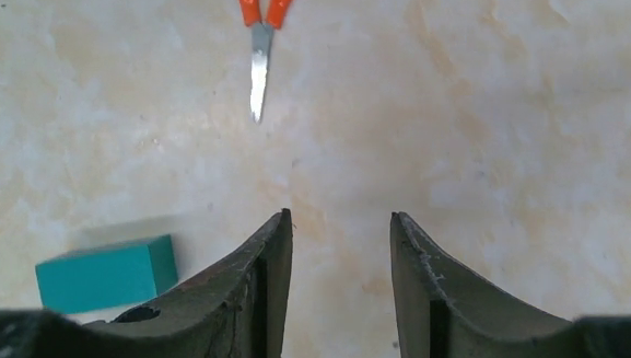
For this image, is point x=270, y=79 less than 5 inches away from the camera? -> No.
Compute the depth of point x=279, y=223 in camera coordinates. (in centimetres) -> 13.3 centimetres.
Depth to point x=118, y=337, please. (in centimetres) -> 4.2 centimetres.
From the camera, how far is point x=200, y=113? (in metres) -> 0.227 metres.
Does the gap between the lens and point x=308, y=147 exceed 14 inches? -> No.
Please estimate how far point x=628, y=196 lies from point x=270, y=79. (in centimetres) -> 18.2 centimetres.
